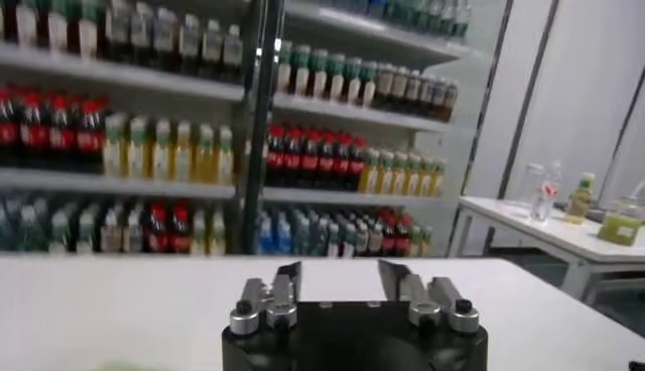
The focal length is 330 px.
Question: Taking depth into account, what's the distance between the surface at 191,31 and the surface at 316,25?
Answer: 489 mm.

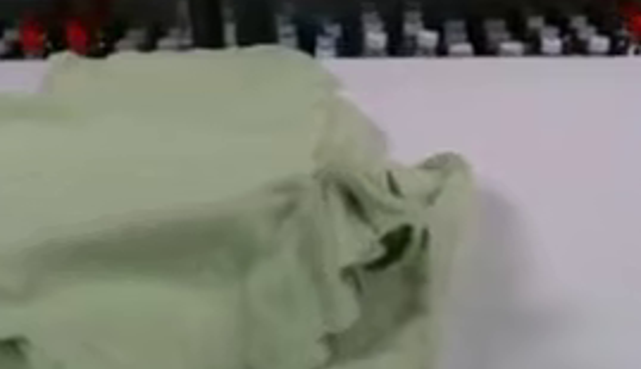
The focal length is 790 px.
Question: Taking depth into account, what's the distance between the surface at 268,353 and the surface at 339,155?
Answer: 176 mm.

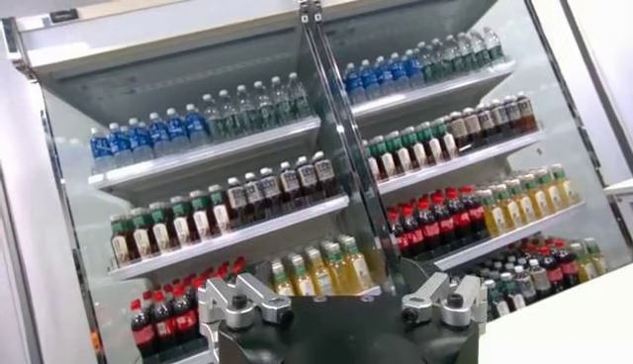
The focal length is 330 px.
Question: Taking depth into account, what's the distance between the surface at 504,80 and the surface at 622,169?
Answer: 1302 mm.

